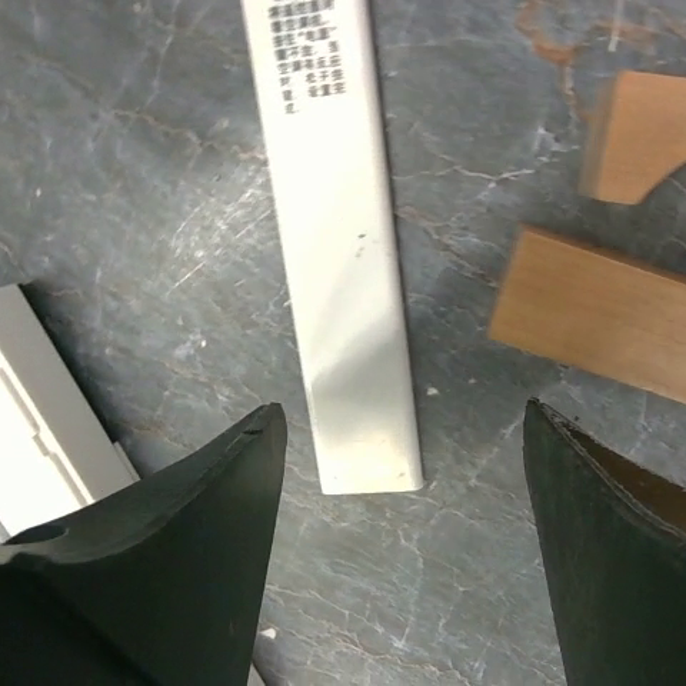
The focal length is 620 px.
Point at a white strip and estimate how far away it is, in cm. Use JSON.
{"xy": [307, 35], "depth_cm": 14.2}
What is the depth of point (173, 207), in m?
0.160
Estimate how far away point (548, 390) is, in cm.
16.2
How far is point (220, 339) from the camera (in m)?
0.168
